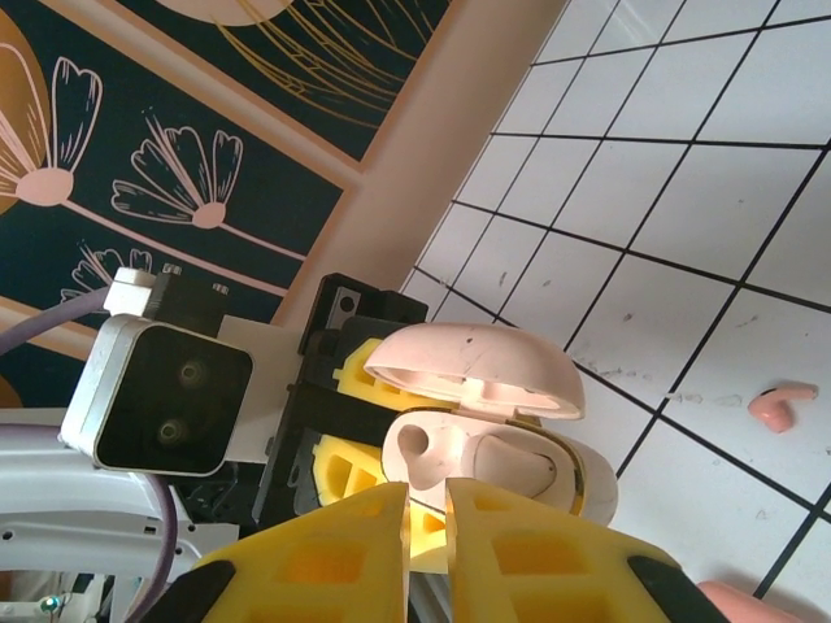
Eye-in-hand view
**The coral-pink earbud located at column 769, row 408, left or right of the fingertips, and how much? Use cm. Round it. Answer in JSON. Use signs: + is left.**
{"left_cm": -19}

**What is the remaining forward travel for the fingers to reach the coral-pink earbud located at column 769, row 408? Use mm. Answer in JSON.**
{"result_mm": 161}

